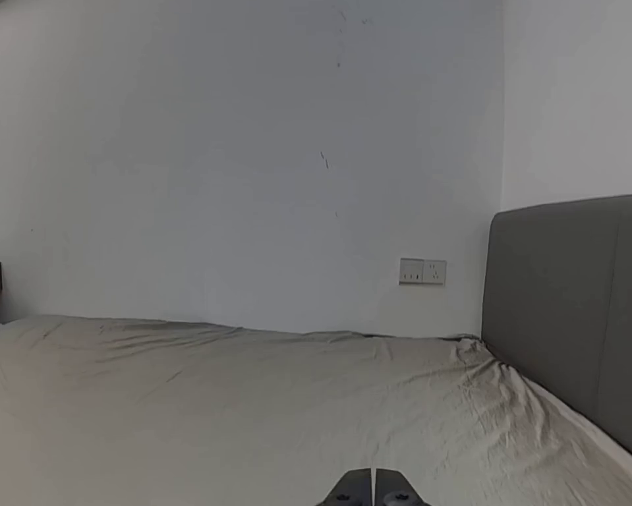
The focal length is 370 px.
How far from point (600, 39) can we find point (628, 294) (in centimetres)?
67.0

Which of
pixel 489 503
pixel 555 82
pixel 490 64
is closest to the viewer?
pixel 489 503

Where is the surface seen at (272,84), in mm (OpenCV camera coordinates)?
(-182, -647, 1362)

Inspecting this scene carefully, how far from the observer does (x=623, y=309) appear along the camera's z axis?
518 mm

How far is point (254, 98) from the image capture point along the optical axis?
53.85 inches

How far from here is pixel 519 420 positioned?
0.64m

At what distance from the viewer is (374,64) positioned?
1.33 metres

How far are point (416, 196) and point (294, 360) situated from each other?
729 millimetres

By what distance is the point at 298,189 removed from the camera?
136.3cm

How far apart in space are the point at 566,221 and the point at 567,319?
0.24 meters

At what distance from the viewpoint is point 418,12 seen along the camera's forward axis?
1.31 meters

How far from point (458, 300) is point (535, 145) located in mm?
635

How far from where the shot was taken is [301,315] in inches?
54.12

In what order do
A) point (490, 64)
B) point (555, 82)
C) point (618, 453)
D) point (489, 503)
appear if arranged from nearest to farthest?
point (489, 503) < point (618, 453) < point (555, 82) < point (490, 64)

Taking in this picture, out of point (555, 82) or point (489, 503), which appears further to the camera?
point (555, 82)

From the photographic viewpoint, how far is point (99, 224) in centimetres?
142.8

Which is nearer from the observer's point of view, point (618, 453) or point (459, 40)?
point (618, 453)

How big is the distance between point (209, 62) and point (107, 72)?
501 millimetres

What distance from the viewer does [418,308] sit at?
133.9cm

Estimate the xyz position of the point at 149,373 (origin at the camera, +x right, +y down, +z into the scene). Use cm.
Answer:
(-44.5, 29.5, 89.3)

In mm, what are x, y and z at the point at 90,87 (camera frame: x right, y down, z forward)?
(-1028, -763, 1422)

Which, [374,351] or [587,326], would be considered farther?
[374,351]

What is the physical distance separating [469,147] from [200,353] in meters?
1.18
